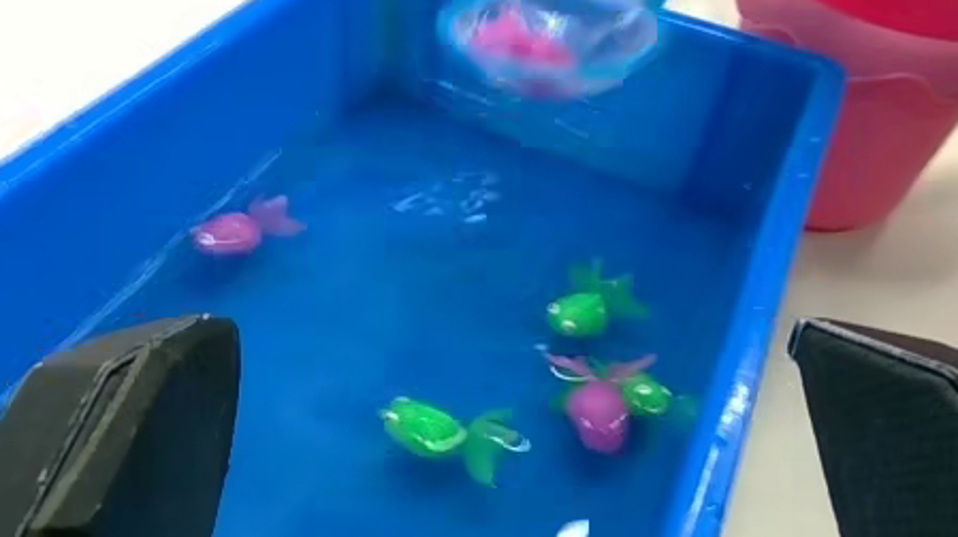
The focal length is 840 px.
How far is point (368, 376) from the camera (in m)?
0.264
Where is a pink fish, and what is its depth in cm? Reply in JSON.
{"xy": [596, 405], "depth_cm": 24.3}
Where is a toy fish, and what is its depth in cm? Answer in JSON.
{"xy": [235, 231], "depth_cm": 28.1}
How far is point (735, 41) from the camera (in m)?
0.296
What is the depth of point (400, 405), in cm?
24.3
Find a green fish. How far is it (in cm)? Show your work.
Pixel: (425, 429)
Opposite edges: (388, 433), (517, 451)
Apparent size = √((517 - 388)² + (451 - 433)²) = 130 px
Real size ≈ 3.9 cm
Depth = focal length · real size / apparent size = 840 · 3.9 / 130 = 25.2 cm
